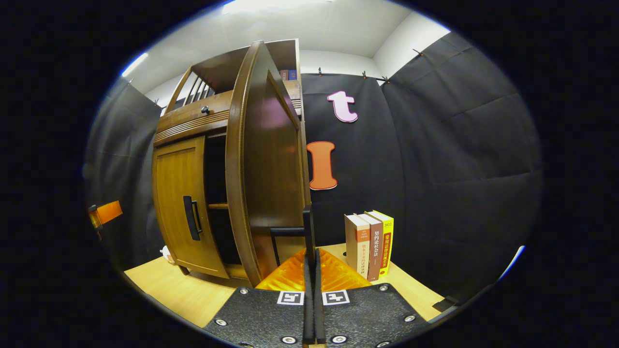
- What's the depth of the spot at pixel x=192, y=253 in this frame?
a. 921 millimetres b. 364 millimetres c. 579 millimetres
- b.
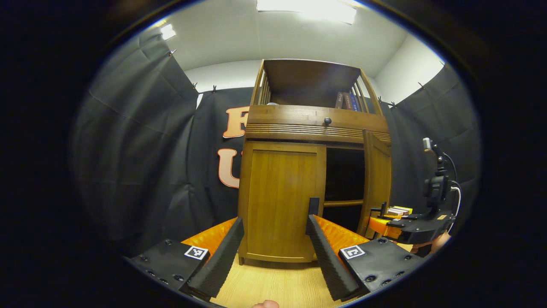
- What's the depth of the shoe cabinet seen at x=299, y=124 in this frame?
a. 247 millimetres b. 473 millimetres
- b.
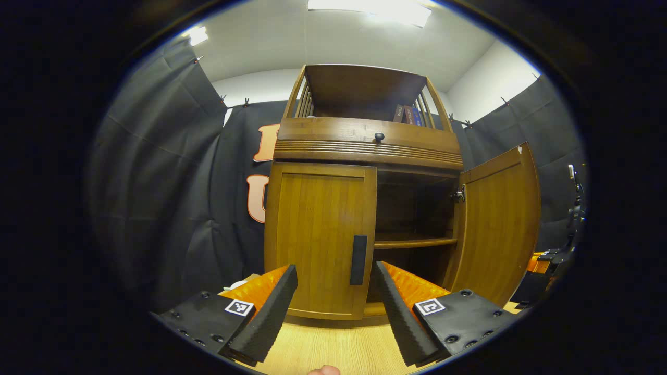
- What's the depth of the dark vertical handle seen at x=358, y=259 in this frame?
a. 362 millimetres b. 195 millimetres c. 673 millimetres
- a.
